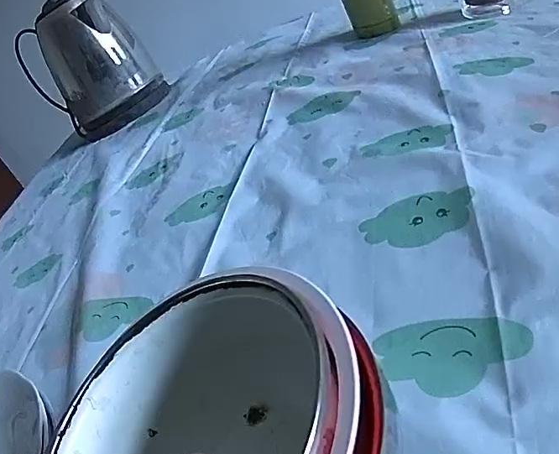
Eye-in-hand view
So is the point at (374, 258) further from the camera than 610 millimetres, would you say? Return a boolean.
false
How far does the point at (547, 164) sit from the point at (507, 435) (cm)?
17.6 centimetres
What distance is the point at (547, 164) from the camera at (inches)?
10.7 inches
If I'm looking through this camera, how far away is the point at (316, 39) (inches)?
26.9 inches
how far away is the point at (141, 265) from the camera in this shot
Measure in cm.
37.5 centimetres
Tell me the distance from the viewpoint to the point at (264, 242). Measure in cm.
32.5 centimetres
